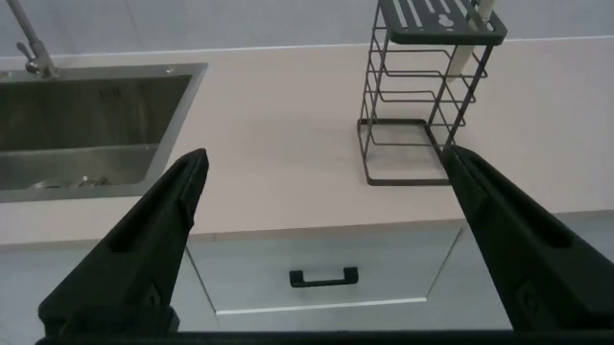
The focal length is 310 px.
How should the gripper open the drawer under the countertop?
Grip its handle and pull straight out
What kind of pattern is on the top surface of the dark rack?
Parallel slots
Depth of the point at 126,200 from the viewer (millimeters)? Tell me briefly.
Roughly 413 millimeters from the viewpoint.
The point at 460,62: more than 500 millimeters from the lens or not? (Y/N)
N
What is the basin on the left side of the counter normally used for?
Washing dishes
